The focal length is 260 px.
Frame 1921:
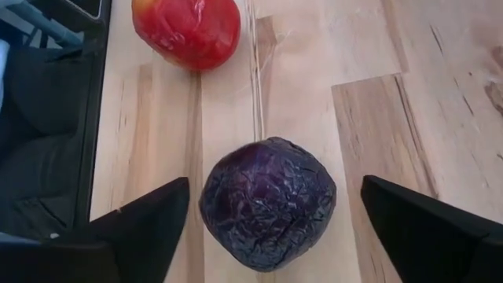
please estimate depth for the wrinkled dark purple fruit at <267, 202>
10 cm
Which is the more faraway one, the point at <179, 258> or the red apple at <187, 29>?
The point at <179, 258>
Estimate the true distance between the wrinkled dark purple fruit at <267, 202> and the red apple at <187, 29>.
10 cm
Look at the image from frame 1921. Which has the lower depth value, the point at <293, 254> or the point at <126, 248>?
The point at <126, 248>
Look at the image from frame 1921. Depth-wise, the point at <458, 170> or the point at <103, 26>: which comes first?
The point at <458, 170>
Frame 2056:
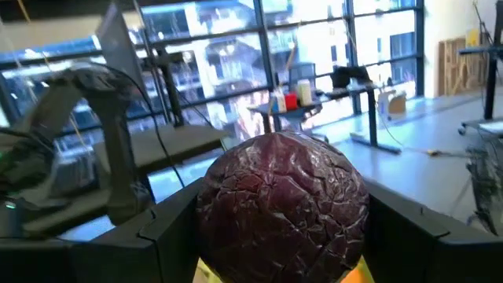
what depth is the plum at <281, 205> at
7 cm
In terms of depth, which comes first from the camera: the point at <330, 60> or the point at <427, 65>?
The point at <330, 60>
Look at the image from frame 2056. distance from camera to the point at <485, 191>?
138 cm
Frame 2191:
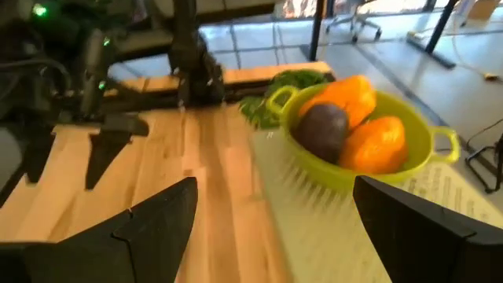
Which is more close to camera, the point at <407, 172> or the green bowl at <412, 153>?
The point at <407, 172>
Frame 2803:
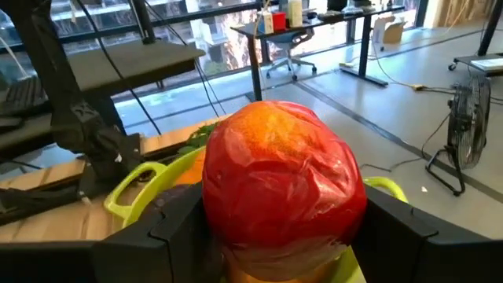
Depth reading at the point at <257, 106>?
9 cm
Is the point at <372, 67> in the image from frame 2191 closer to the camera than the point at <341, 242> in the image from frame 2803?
No
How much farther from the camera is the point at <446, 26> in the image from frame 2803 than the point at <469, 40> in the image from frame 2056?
184 cm
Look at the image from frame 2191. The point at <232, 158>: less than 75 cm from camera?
Yes
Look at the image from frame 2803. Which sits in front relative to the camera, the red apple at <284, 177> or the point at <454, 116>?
The red apple at <284, 177>
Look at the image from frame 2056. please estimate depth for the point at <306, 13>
373 cm
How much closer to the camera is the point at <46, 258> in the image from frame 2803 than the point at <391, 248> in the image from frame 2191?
5 cm
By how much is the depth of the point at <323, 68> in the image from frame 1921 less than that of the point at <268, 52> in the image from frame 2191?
274 cm
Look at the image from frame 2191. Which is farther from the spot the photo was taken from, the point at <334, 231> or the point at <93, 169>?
The point at <93, 169>
